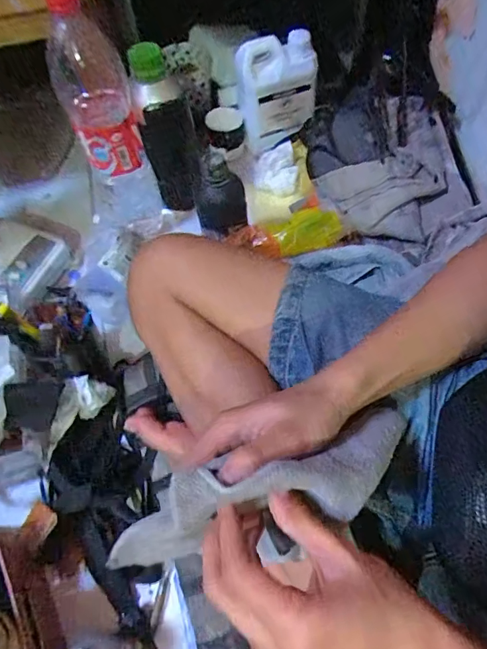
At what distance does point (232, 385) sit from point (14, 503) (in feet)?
1.028

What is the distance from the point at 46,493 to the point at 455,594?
43.9 cm

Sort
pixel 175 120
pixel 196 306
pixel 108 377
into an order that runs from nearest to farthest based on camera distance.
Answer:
1. pixel 196 306
2. pixel 108 377
3. pixel 175 120

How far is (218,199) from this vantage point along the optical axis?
58.4cm

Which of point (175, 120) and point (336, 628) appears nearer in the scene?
point (336, 628)

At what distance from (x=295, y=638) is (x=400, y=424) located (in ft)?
0.775

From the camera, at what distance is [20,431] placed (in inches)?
18.43

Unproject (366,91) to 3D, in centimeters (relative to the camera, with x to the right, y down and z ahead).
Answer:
(22.2, -41.8, 81.5)

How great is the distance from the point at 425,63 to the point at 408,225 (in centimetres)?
42.8

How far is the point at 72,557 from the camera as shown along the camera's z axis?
48.3 cm

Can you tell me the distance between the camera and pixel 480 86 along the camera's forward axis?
69.9 centimetres

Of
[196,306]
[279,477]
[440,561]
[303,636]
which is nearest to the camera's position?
[303,636]

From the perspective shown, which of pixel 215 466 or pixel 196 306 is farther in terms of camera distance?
pixel 196 306

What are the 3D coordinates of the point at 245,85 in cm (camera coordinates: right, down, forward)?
(0.5, -39.6, 76.3)

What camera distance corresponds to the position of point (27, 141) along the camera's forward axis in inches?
29.59

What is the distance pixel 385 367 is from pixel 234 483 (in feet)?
0.512

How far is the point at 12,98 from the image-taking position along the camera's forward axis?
66.1cm

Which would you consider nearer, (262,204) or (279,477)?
(279,477)

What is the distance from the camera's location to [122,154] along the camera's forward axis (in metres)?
0.598

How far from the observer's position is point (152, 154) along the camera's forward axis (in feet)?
2.287

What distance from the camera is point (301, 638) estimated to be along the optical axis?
19.8 cm

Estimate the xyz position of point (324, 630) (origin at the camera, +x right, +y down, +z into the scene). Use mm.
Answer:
(39, 146, 201)

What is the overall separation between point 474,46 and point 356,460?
701 mm
